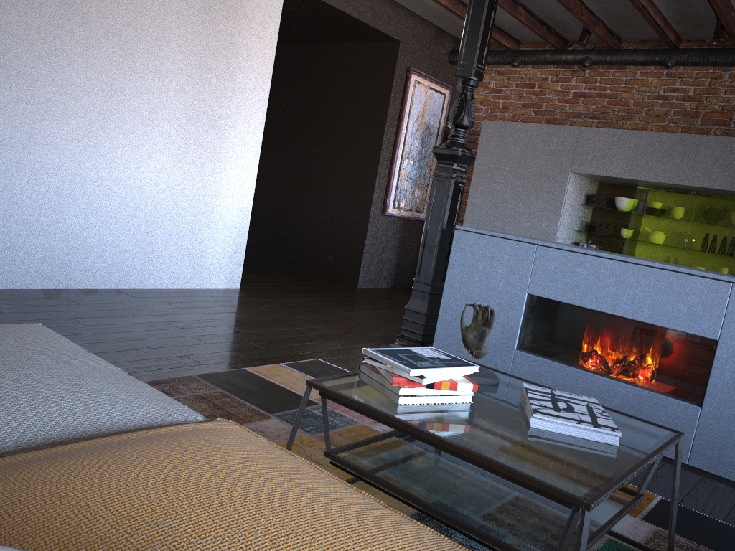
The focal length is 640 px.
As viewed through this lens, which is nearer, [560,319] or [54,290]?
[560,319]

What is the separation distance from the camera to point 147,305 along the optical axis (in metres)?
4.00

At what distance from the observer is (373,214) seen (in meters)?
6.31

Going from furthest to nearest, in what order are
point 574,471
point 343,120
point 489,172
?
point 343,120 > point 489,172 > point 574,471

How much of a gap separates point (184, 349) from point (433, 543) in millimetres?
2388

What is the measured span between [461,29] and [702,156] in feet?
9.06

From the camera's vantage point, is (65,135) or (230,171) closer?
(65,135)

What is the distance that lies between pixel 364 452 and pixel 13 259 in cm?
295

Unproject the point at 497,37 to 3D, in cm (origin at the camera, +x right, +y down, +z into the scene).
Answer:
(125, -233, 612)

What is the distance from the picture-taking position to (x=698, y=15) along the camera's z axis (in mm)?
4929

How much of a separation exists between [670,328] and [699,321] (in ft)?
0.39

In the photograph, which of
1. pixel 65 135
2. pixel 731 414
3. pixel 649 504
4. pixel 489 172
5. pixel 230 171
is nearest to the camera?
pixel 649 504

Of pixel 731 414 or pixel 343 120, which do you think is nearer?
pixel 731 414

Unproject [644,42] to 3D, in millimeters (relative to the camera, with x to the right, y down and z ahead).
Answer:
(2496, -2139, 5743)

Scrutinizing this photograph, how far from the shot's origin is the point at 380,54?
6209mm

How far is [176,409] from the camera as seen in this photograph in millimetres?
1455

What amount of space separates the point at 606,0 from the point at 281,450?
487 centimetres

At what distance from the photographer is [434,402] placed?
1662 mm

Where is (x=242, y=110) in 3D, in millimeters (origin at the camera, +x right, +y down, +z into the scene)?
(-950, -1280, 4826)

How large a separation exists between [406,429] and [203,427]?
45 cm

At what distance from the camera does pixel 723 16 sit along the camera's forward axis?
4.55 metres

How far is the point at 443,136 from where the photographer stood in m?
6.96

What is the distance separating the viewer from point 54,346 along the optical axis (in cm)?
169
